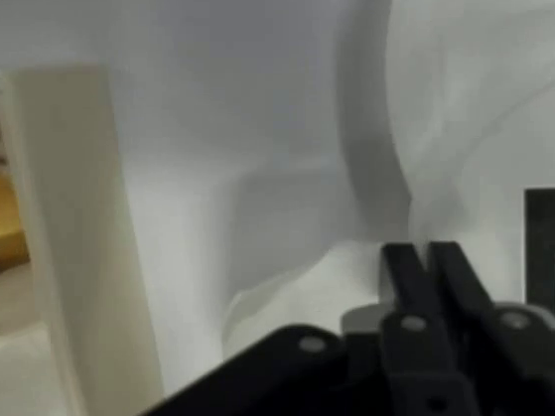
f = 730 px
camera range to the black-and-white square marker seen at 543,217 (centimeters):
18.1
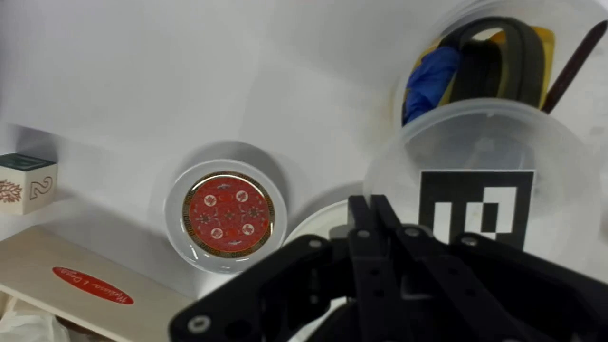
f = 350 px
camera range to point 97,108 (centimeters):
24.2
